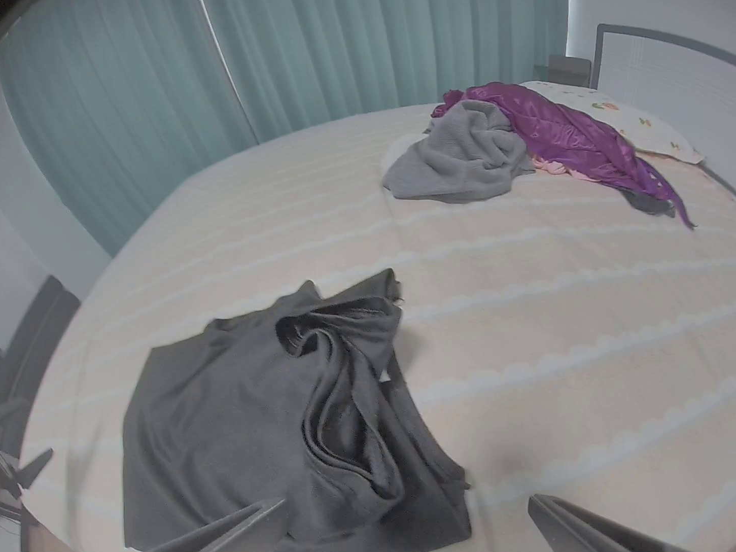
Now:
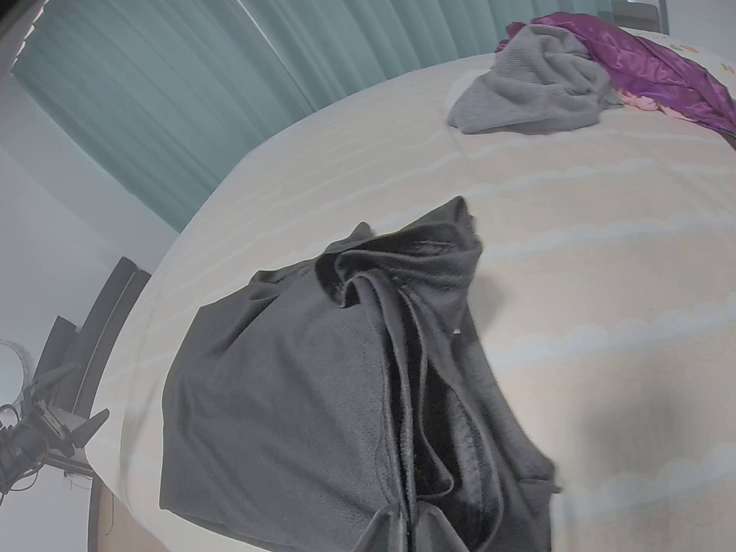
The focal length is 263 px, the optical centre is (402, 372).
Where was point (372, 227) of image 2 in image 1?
[316, 284]
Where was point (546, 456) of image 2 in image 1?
[458, 464]
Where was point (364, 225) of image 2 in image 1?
[309, 283]
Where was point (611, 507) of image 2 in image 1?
[510, 495]
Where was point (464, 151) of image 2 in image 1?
[395, 217]
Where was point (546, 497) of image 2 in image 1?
[461, 493]
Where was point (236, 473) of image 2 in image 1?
[207, 505]
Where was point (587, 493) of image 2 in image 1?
[490, 487]
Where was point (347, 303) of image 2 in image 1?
[300, 353]
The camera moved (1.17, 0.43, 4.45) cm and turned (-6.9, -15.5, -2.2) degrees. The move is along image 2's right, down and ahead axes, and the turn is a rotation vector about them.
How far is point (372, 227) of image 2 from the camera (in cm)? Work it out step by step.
Match in image 1: (316, 284)
Lens distortion: too large to triangulate
Depth by eye: about 21.8 cm
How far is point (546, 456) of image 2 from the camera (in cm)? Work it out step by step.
Match in image 1: (458, 464)
Lens distortion: too large to triangulate
Depth by eye: about 10.6 cm
